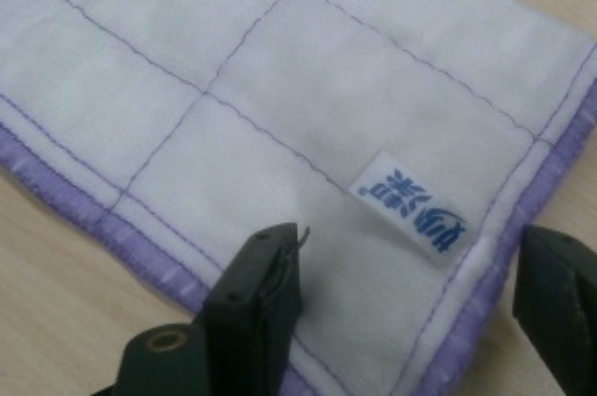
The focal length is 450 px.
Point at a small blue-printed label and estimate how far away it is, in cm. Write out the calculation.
Position in the image: (399, 196)
Edge pixels: (366, 169), (464, 246)
Span in the image = √((464 − 366)² + (246 − 169)²) = 125 px
Physical span ≈ 2.8 cm
Distance from the camera = focal length × physical span ÷ span in the image = 450 × 2.8 ÷ 125 = 10.1 cm
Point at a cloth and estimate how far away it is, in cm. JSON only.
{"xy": [193, 108], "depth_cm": 12.5}
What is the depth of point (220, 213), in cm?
10.8
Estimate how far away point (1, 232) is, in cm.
11.6
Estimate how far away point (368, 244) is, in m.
0.099
